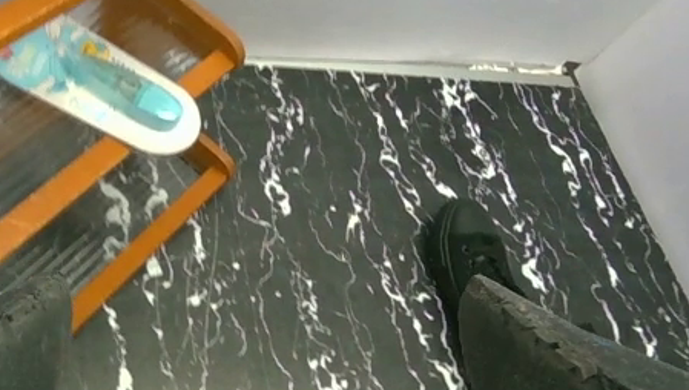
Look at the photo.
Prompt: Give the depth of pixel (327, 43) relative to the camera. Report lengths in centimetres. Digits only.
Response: 82.5

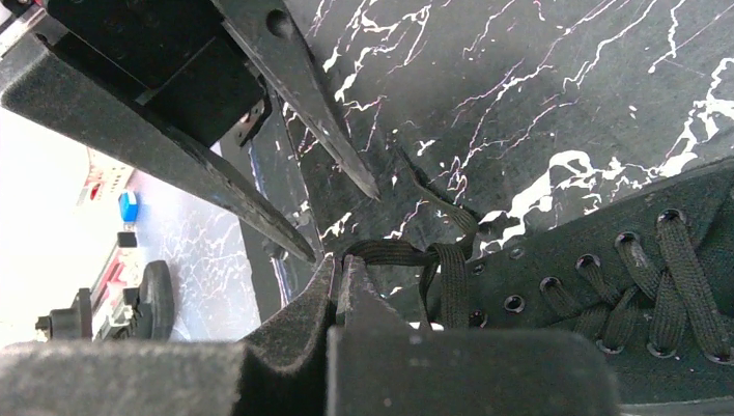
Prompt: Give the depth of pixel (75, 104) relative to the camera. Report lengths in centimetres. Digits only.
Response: 13.6

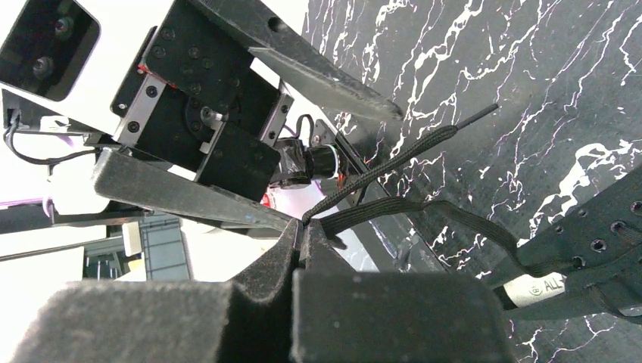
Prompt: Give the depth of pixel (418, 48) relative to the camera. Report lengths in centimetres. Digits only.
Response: 40.7

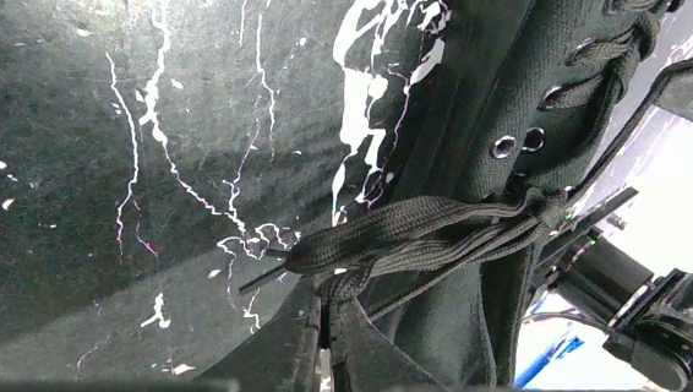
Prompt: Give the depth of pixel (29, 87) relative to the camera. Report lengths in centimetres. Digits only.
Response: 9.3

